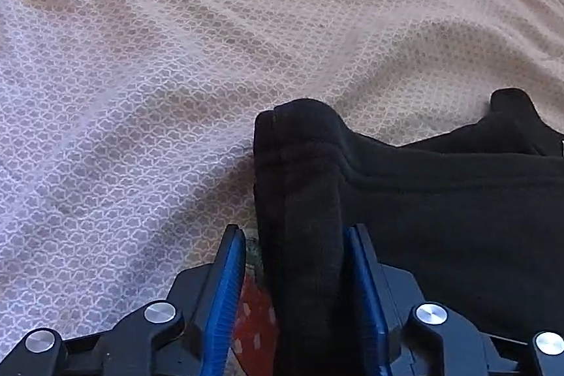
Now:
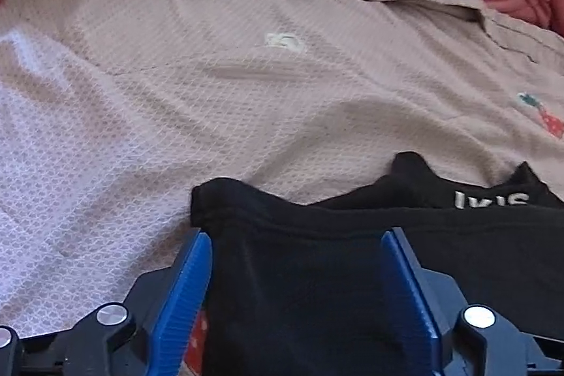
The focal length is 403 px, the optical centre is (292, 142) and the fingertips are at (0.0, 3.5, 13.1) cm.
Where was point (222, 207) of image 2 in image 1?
[303, 142]
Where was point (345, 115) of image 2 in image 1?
[437, 39]
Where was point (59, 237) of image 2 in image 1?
[55, 184]
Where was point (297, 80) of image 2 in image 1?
out of view
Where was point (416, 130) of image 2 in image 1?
[511, 68]
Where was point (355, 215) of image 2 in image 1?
[460, 159]
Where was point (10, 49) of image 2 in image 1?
out of view
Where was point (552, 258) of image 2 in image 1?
out of view
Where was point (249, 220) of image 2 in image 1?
[337, 161]
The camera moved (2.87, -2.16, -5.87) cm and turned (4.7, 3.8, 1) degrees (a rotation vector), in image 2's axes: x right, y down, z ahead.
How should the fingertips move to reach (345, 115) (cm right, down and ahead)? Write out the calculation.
In image 1: (437, 39)
Lens distortion: too large to triangulate
Depth by eye ≈ 27.1 cm
Right of the camera = (x − centre x) × depth / focal length = (345 − 292) × 27.1 / 403 = 3.6 cm
Down from the camera = (y − centre y) × depth / focal length = (115 − 142) × 27.1 / 403 = -1.8 cm
From the fingertips = (right, down, depth) − fingertips = (3.6, -1.8, 27.1) − (0.0, 3.5, 13.1) = (3.6, -5.3, 14.0) cm
Is that point where the fingertips would close? no
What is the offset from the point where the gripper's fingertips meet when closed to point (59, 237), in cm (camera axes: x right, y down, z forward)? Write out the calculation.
In image 1: (55, 184)
Lens distortion: too large to triangulate
Depth by eye ≈ 16.9 cm
Right of the camera ≈ -11.4 cm
Down from the camera ≈ 4.6 cm
From the fingertips = (right, down, depth) − fingertips = (-11.4, 4.6, 16.9) − (0.0, 3.5, 13.1) = (-11.4, 1.1, 3.8) cm
Is that point where the fingertips would close? no
